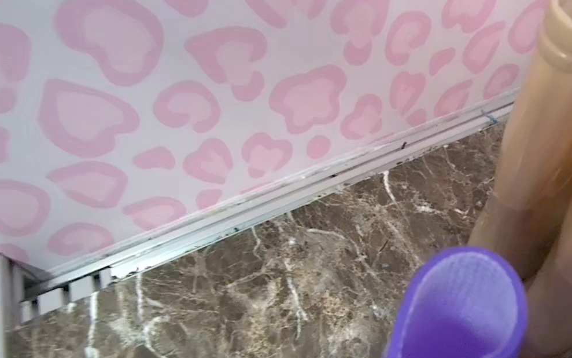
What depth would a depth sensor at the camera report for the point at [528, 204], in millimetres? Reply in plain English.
Roughly 215 millimeters from the viewpoint.

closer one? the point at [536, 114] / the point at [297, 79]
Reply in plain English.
That's the point at [536, 114].

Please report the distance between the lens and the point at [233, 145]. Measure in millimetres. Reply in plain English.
Roughly 472 millimeters from the viewpoint.

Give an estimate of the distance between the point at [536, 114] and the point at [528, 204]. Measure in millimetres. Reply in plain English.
About 69 millimeters.

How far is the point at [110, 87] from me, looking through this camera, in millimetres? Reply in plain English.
Looks like 393 millimeters.

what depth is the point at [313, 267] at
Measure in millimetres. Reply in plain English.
About 394 millimeters.

